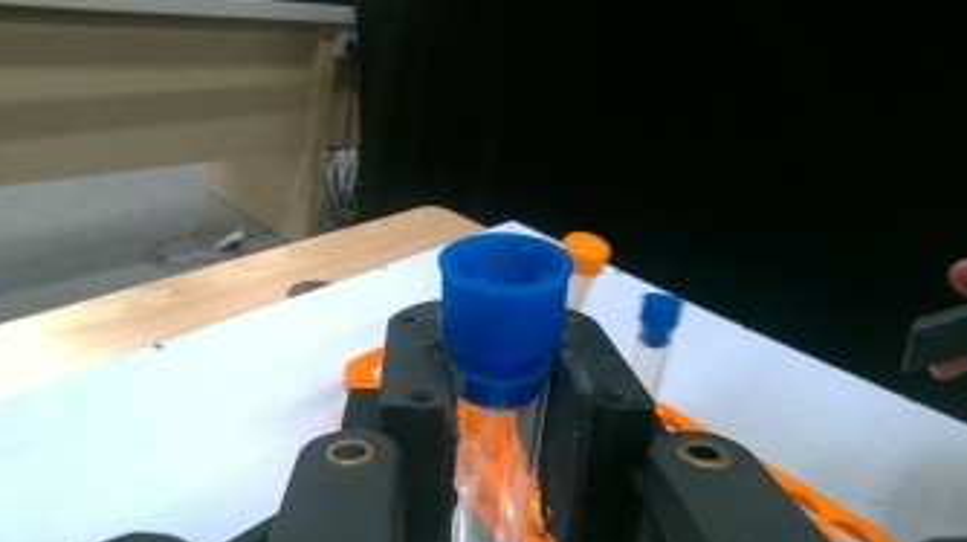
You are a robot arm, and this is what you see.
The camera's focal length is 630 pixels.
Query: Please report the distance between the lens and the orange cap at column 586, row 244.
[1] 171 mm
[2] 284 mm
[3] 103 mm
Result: [2] 284 mm
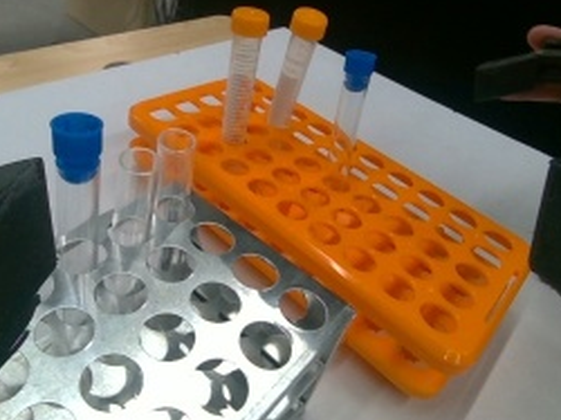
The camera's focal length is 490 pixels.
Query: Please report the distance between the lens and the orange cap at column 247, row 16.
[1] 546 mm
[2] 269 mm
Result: [2] 269 mm
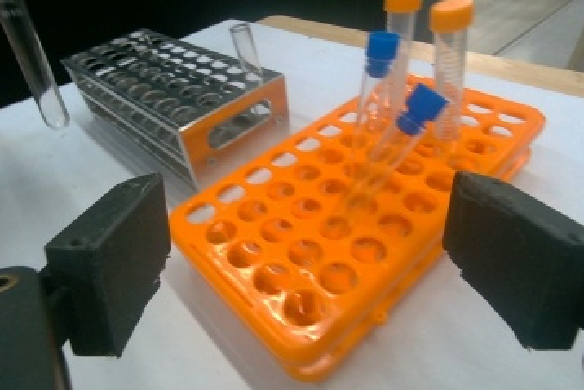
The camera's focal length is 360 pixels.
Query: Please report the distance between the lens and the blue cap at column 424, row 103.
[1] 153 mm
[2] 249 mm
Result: [1] 153 mm
